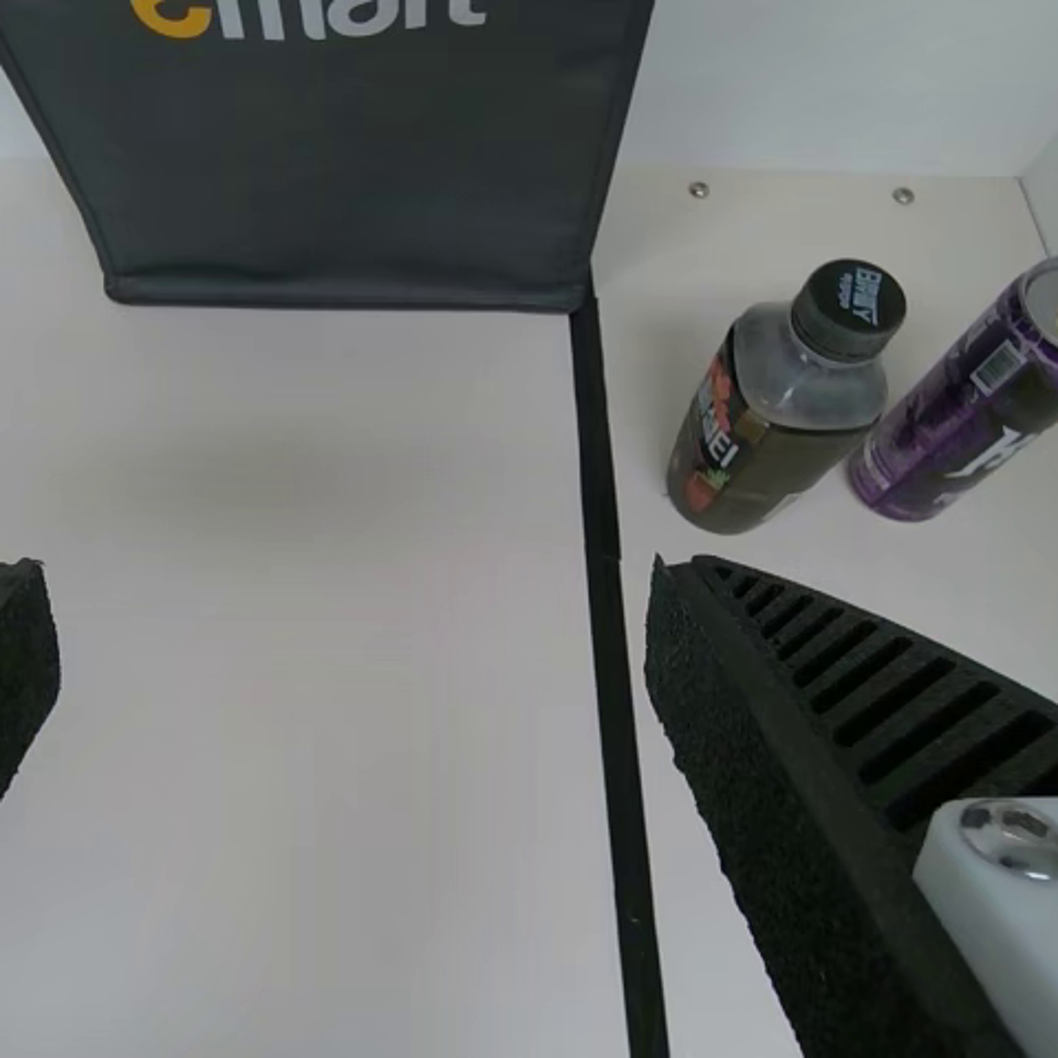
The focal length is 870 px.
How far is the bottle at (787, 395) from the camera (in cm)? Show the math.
Real size ~ 7.6 cm
Endpoints: (727, 336), (846, 454)
Size in pixels = sqrt((846 - 727)**2 + (454 - 336)**2) = 168 px
Depth = focal length * real size / size in pixels = 870 * 7.6 / 168 = 39.4 cm
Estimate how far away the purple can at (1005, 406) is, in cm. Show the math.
Real size ~ 5.6 cm
Endpoints: (955, 345), (1033, 440)
Size in pixels = sqrt((1033 - 955)**2 + (440 - 345)**2) = 123 px
Depth = focal length * real size / size in pixels = 870 * 5.6 / 123 = 39.6 cm
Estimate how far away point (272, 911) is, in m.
0.396
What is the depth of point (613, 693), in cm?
44.4
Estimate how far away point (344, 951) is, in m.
0.390
